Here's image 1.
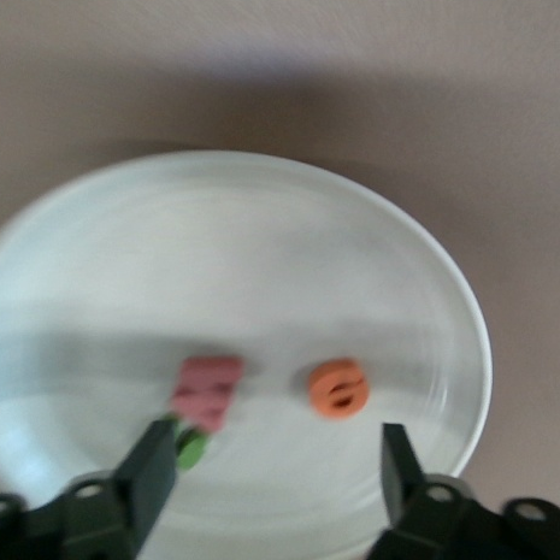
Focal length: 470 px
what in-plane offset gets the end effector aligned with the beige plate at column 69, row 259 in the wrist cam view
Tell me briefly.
7.6 cm left and 6.4 cm up should do it.

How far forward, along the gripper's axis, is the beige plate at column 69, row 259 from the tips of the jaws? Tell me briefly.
0.9 cm ahead.

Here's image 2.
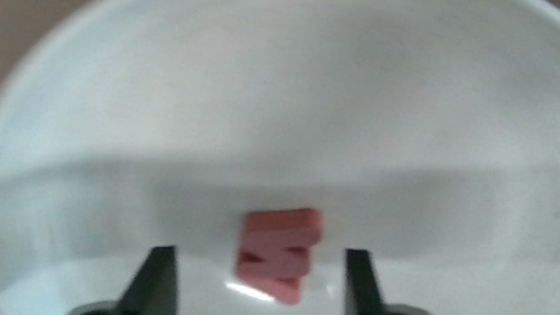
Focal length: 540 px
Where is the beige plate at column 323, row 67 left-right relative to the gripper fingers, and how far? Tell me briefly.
Best guess: 1.7 cm right.

